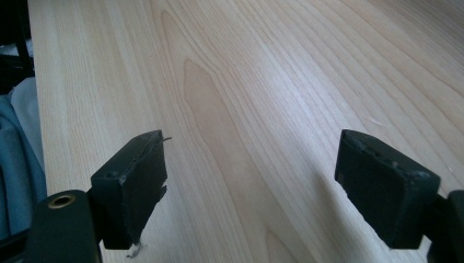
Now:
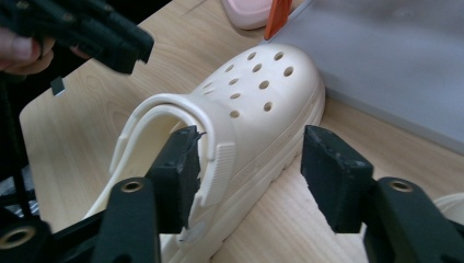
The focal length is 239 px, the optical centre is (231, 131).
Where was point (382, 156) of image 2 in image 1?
out of view
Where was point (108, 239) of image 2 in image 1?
on the gripper
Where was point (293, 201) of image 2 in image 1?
[357, 118]
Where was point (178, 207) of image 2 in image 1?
on the gripper
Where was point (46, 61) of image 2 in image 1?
moved
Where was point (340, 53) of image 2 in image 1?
out of view
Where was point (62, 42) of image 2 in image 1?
moved
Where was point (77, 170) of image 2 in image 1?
[81, 18]
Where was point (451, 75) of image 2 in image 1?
out of view
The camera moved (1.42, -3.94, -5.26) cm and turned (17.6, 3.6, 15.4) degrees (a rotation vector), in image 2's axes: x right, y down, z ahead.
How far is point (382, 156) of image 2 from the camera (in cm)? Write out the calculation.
Same point in image 1: out of view, so can't triangulate
Estimated depth ≈ 19.0 cm
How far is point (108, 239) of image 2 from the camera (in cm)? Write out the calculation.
Same point in image 1: it moves with the camera, so can't triangulate
Estimated depth ≈ 5.1 cm
